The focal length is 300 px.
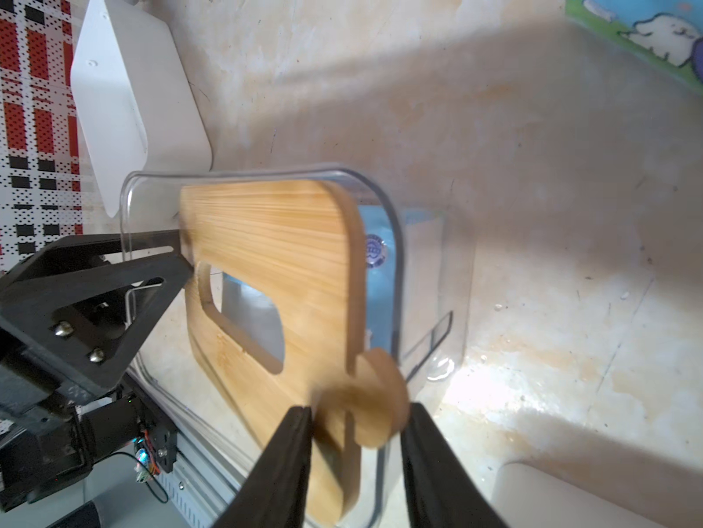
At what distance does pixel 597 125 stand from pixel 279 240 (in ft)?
0.50

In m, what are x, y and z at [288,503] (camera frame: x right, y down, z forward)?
(-0.014, 0.049, 0.066)

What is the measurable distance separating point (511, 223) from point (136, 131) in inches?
17.33

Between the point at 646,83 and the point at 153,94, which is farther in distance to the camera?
the point at 153,94

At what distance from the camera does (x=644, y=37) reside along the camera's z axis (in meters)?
0.11

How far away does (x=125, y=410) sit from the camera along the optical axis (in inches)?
16.71

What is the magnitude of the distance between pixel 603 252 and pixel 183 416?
47.0 centimetres

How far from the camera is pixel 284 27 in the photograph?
0.766ft

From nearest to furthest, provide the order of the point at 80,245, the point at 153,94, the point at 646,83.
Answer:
the point at 646,83 < the point at 80,245 < the point at 153,94

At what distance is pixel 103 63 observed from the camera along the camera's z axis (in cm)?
33.9

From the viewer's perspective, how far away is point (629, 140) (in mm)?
131

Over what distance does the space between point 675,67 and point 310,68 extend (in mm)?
204

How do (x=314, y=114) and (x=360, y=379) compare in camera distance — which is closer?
(x=360, y=379)

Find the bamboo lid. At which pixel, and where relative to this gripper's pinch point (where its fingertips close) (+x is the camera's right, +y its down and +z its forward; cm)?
(275,237), offset (-2.8, -5.8, 1.0)

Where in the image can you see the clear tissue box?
[452, 256]

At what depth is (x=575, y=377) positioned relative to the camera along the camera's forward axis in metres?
0.15

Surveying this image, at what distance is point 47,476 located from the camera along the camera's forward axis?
0.34 m

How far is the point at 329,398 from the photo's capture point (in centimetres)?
8.9

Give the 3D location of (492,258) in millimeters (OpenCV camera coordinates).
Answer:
(80, -3, 167)
